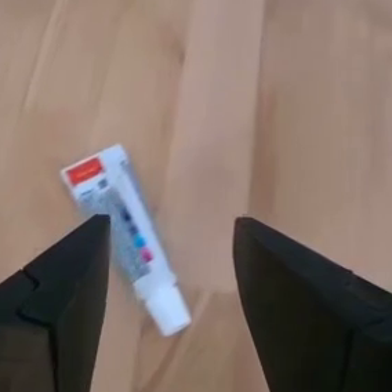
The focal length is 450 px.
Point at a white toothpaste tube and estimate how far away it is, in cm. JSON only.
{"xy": [127, 237], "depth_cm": 21.5}
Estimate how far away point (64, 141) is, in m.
0.26
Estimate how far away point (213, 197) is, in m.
0.24
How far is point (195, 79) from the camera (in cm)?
27.1
